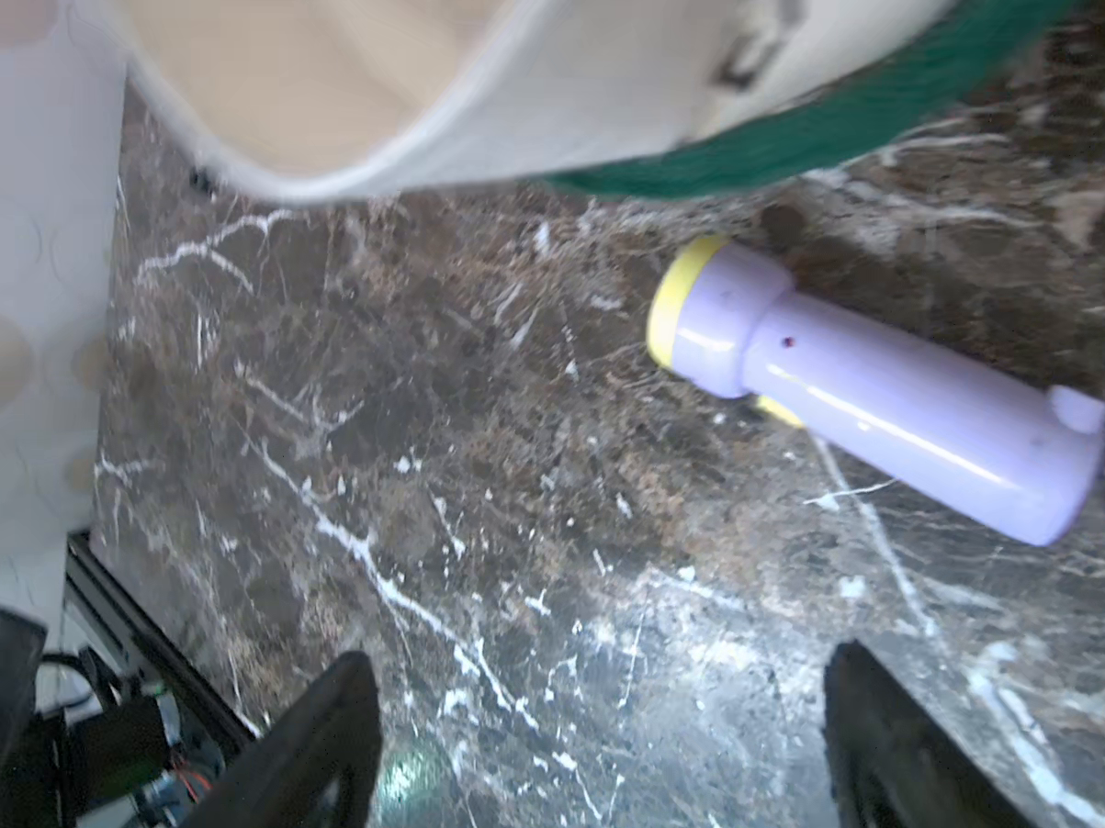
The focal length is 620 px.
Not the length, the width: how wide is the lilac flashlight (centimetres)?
I'd say 3.5 centimeters.
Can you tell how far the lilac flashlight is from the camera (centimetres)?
I'd estimate 15.4 centimeters.
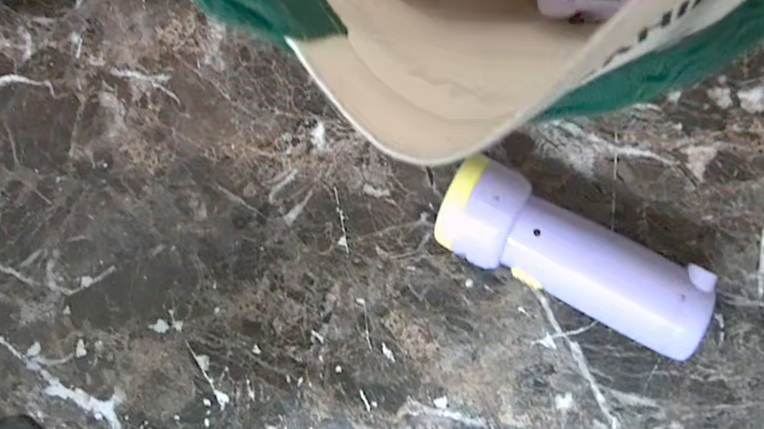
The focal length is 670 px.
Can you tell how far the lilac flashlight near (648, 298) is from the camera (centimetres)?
I'd estimate 28.2 centimeters.
